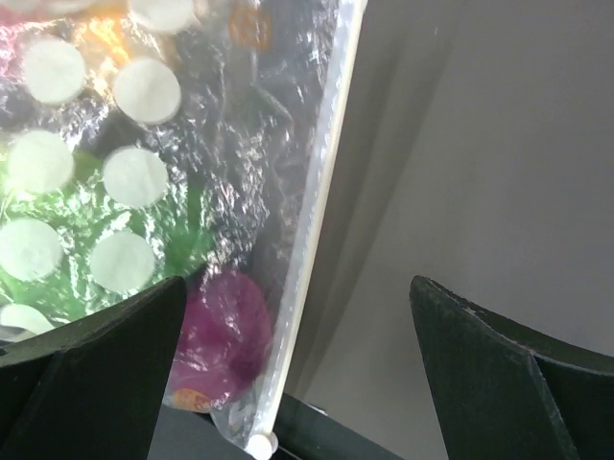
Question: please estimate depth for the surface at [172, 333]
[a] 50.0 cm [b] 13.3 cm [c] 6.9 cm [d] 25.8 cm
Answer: [b] 13.3 cm

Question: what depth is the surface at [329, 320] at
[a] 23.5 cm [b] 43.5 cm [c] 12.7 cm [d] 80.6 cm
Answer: [a] 23.5 cm

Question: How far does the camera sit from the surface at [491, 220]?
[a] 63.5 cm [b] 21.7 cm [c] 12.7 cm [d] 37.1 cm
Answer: [b] 21.7 cm

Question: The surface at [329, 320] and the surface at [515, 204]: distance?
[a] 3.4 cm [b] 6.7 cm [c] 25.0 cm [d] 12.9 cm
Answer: [d] 12.9 cm

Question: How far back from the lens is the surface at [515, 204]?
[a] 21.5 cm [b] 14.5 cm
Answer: [a] 21.5 cm

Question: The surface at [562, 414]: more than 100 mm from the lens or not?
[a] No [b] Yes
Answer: [a] No

